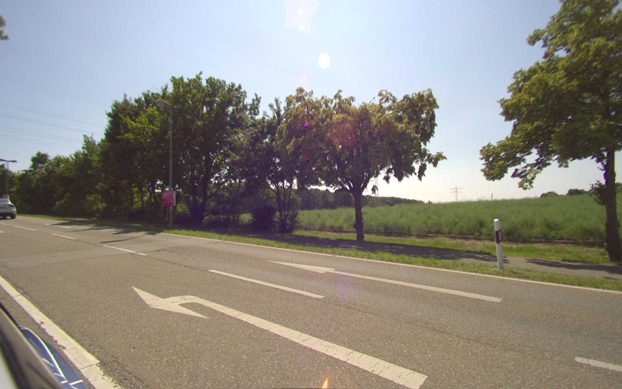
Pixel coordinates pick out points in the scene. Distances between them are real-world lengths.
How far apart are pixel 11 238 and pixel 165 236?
6172 mm

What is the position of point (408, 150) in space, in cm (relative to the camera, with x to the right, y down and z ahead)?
(395, -163, 1253)

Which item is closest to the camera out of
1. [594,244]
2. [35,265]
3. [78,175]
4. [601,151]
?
[35,265]

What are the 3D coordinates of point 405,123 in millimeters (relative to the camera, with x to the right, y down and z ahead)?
(4826, -3292, 15664)

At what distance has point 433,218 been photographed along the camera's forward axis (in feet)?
75.6

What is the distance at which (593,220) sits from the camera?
59.4 feet

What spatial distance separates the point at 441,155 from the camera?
16.1 meters

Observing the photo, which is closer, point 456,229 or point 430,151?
point 430,151

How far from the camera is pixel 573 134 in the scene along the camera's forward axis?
815 cm

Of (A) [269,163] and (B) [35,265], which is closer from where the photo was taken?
(B) [35,265]

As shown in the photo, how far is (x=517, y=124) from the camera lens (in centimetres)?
1137

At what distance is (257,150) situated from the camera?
67.3 feet

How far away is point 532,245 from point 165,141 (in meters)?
20.6

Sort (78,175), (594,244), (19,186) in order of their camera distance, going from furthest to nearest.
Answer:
(19,186)
(78,175)
(594,244)

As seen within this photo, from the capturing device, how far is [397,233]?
885 inches

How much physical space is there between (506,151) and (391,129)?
390cm

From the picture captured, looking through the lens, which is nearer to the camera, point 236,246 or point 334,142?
point 236,246

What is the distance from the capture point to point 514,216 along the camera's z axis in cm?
2054

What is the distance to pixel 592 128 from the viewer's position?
7622 millimetres

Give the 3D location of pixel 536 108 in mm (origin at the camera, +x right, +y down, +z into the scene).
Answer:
(6400, -2299, 8967)

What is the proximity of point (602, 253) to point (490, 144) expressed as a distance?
7252 mm

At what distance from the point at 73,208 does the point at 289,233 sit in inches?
1516

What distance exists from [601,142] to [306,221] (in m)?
22.9
